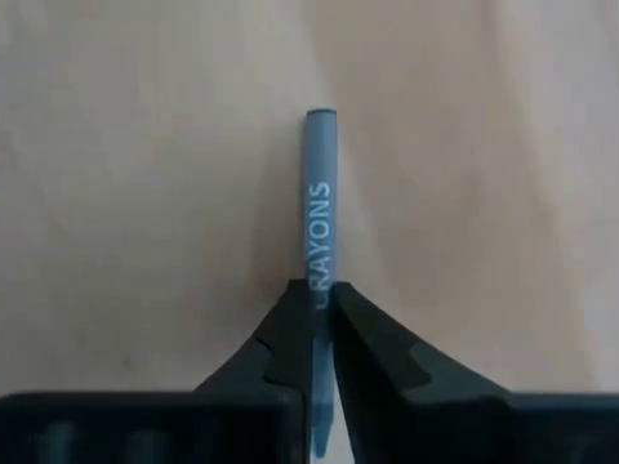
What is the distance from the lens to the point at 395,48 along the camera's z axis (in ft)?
0.350

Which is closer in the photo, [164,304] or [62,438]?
[62,438]

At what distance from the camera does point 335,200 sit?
0.103 meters

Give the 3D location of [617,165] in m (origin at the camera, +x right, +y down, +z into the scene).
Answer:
(0.084, -0.018, 0.122)

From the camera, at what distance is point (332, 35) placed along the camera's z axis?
103 millimetres

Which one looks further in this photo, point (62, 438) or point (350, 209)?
point (350, 209)

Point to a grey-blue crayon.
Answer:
(321, 193)

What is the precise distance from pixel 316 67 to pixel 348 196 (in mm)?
33

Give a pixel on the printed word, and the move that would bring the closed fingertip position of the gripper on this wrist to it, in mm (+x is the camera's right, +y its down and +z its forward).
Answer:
(316, 279), offset (0, -7, -9)

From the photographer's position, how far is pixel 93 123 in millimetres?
95

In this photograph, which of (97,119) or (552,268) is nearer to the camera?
(97,119)

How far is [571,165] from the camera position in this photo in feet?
0.391

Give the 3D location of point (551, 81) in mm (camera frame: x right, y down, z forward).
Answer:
(64, -40, 115)

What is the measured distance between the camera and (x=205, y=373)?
0.349ft

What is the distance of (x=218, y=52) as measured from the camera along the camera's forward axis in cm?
9.9

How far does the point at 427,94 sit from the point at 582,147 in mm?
46

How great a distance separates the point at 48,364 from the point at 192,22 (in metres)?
0.091

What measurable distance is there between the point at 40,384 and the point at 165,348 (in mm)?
32

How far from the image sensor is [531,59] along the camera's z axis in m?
0.114
